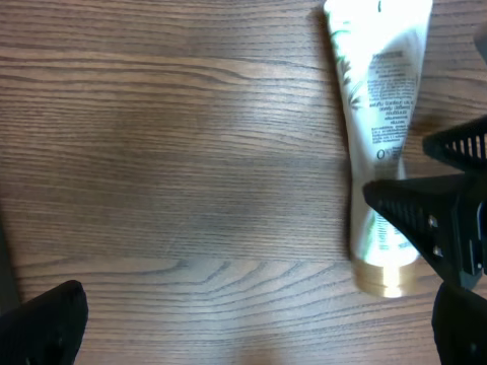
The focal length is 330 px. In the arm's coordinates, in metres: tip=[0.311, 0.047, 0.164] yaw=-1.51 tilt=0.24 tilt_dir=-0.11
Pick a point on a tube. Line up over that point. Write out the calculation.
Tube: pixel (376, 28)
Going straight down, the gripper lands at: (244, 178)
Gap right in the image ≈ 0.088 m
Gap up in the image ≈ 0.109 m
Image right, in the arm's axes = (cos(yaw), sin(yaw)) = (cos(-1.51), sin(-1.51)) = (0.061, -0.998)
Image up, in the arm's axes = (-sin(yaw), cos(yaw)) = (0.998, 0.061)
Move = gap right × image right + gap up × image up = 0.088 × (0.061, -0.998) + 0.109 × (0.998, 0.061) = (0.114, -0.081) m
New position = tip + move = (0.311, 0.047) + (0.114, -0.081) = (0.425, -0.034) m
Distance to move = √(0.114² + (-0.081)²) = 0.140 m
Lined up before the move (within 0.02 m)? 0.140 ≥ 0.02, so no
